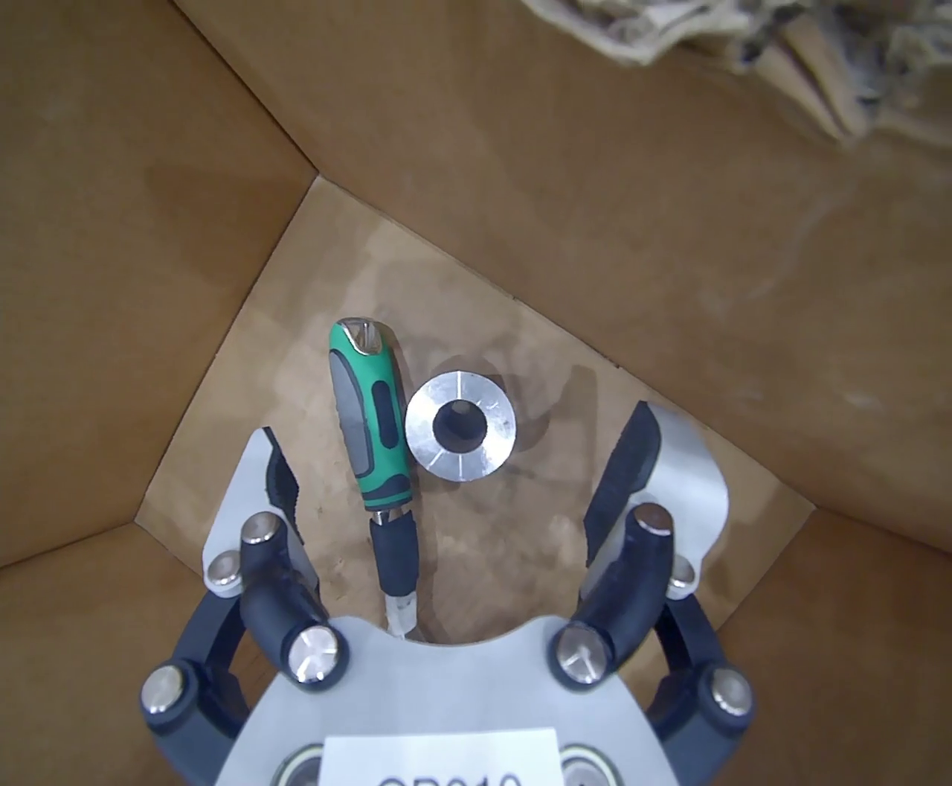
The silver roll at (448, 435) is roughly 4 cm across.
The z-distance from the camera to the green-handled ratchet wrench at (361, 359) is 15 cm.
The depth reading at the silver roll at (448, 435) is 13 cm.
